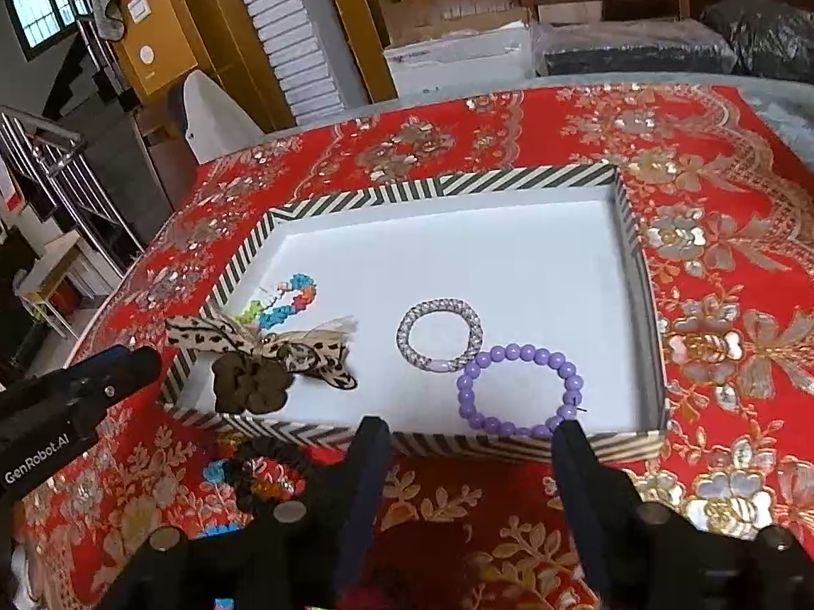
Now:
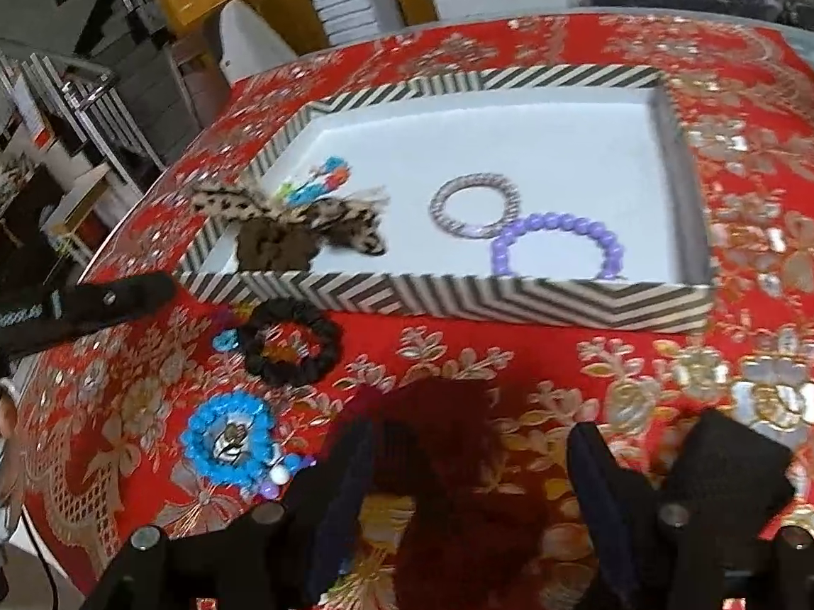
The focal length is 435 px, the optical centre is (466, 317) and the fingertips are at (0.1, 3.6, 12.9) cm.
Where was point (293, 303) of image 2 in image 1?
[275, 443]
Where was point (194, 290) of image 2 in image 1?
[177, 418]
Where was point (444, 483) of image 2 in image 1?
out of view
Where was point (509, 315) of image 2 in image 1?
[476, 457]
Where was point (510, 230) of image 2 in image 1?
[474, 364]
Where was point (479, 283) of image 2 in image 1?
[447, 439]
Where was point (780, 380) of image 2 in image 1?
[733, 493]
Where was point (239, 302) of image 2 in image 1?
[222, 433]
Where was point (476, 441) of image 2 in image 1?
[455, 575]
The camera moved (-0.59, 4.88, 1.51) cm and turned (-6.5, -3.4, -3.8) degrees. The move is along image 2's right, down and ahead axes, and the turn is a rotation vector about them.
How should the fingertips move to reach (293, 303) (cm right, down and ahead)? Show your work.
In image 1: (275, 443)
Lens distortion: too large to triangulate
Depth by eye ≈ 23.3 cm
Right of the camera ≈ -9.8 cm
Down from the camera ≈ -0.8 cm
From the fingertips = (right, down, depth) - fingertips = (-9.8, -0.8, 23.3) - (0.1, 3.6, 12.9) = (-9.9, -4.4, 10.4) cm
If I closed now, would that point be between the fingertips? no
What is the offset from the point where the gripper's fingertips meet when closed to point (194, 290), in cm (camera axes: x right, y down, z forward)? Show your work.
In image 1: (177, 418)
Lens distortion: too large to triangulate
Depth by eye ≈ 26.9 cm
Right of the camera ≈ -19.6 cm
Down from the camera ≈ -1.9 cm
From the fingertips = (right, down, depth) - fingertips = (-19.6, -1.9, 26.9) - (0.1, 3.6, 12.9) = (-19.7, -5.5, 14.0) cm
If I closed now, would that point be between the fingertips? no
